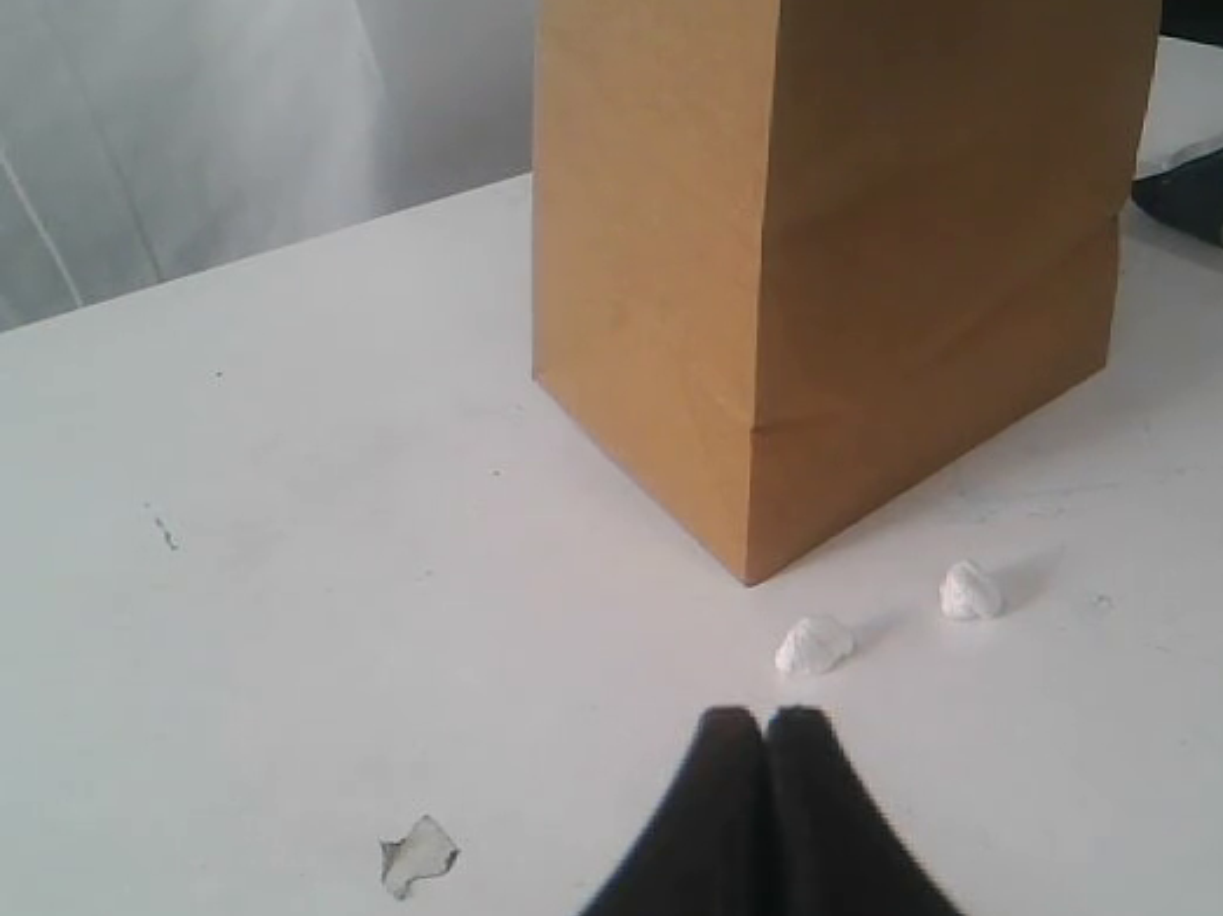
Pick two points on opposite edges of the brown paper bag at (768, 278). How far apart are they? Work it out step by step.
Real size ≈ 23.2 cm
Opposite edges: (537, 278), (1114, 278)
Apparent size = 1114 - 537 = 577 px
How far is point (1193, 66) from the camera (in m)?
0.86
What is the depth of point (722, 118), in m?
0.33
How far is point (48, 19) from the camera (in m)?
0.66
